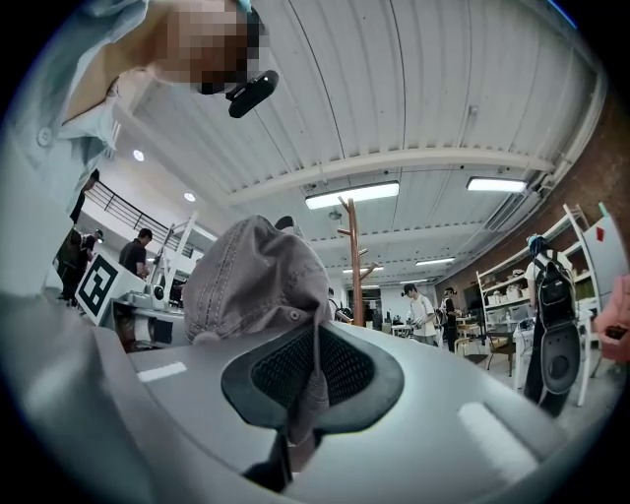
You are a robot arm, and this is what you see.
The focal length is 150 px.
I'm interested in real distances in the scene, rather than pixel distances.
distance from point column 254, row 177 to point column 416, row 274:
615 centimetres
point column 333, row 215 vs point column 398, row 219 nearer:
point column 333, row 215
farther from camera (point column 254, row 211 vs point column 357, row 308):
point column 254, row 211
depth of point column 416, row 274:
515 centimetres
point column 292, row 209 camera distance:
272 centimetres
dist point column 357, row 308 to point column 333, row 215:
178 centimetres
